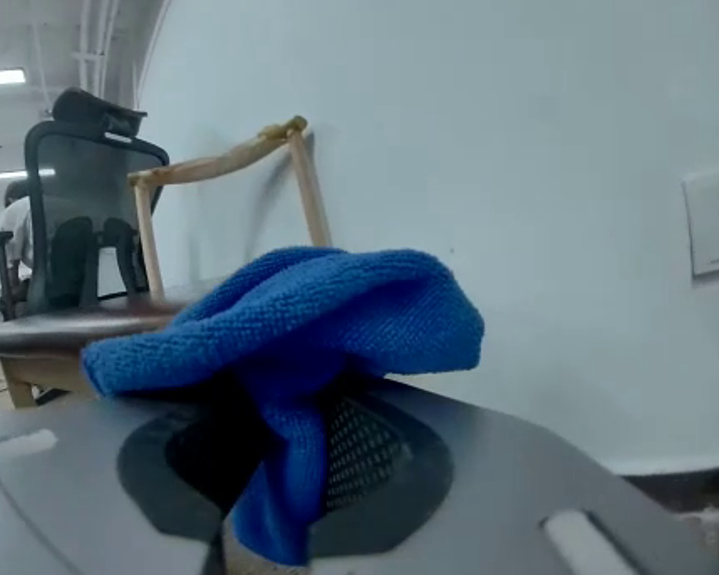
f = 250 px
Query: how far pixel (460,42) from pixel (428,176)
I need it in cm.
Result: Looks like 17.9 centimeters.
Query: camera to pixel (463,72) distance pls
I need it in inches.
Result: I'd say 9.6 inches.
